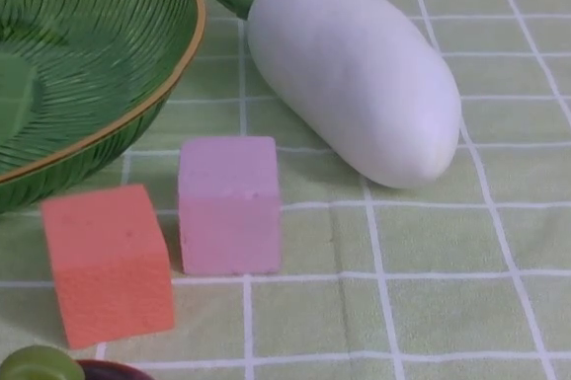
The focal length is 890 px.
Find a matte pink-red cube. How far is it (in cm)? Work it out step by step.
Pixel: (226, 178)
Edge pixels: (227, 138), (231, 275)
Size in the image = √((231 − 227)² + (275 − 138)²) = 137 px
True size ≈ 4.8 cm
Distance from the camera = focal length × true size / size in the image = 890 × 4.8 / 137 = 31.2 cm
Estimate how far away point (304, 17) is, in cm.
35.0
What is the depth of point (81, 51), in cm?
41.9
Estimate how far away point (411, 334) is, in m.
0.295
